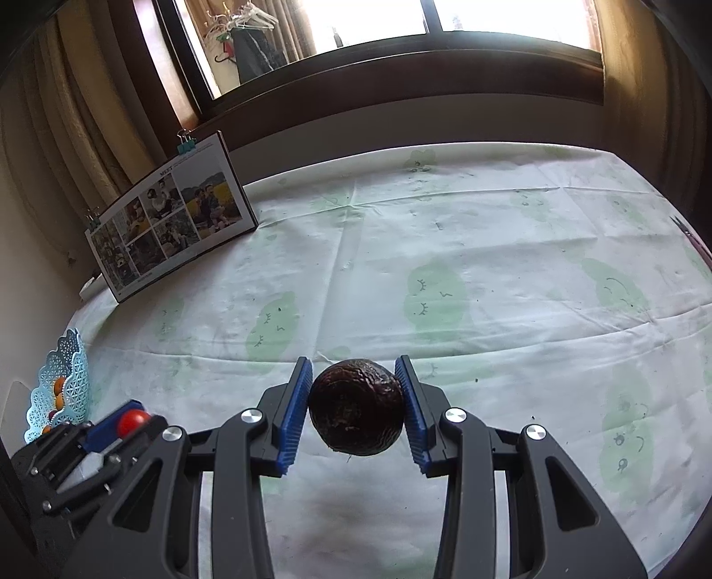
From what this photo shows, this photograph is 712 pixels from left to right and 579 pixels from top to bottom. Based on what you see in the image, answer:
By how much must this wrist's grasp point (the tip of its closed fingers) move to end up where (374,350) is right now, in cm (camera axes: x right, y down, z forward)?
(1.2, -0.1, 4.0)

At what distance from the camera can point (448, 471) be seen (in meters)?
0.062

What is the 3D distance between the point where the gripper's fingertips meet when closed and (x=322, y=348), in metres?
0.056

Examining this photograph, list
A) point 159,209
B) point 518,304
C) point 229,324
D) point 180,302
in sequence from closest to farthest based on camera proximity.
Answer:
point 518,304, point 229,324, point 180,302, point 159,209

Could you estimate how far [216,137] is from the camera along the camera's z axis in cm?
27.2

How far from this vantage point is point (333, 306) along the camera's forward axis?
0.670ft

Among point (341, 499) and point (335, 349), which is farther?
point (335, 349)

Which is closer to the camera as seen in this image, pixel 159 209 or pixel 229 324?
pixel 229 324

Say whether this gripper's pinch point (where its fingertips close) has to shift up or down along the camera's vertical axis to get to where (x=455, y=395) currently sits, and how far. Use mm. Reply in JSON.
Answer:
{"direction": "down", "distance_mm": 18}

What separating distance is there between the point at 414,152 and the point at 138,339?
0.425 metres

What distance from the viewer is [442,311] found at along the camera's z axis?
6.88 inches

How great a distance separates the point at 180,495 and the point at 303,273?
0.208 m

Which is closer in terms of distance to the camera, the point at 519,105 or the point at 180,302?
the point at 180,302

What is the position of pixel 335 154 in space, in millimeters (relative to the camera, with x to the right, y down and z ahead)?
(-44, -334, 597)

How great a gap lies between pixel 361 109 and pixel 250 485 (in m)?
0.668

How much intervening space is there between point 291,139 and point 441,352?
63.1 cm

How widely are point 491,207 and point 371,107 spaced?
45.3 centimetres

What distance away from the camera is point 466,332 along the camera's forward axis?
0.159 metres

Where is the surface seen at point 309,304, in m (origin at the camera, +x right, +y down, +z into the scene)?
(-0.034, 0.008, 0.212)

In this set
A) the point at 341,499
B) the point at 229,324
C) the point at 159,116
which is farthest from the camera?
the point at 159,116

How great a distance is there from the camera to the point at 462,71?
16.58 inches

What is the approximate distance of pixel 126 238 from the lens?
299mm

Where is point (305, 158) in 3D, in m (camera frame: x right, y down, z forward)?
(-0.118, -0.333, 0.611)

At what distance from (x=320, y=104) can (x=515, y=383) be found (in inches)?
26.04

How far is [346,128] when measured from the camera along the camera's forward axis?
555 mm

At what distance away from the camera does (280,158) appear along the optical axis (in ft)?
2.028

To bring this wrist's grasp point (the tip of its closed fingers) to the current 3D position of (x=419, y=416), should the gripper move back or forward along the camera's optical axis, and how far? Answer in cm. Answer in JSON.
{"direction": "back", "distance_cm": 5.2}
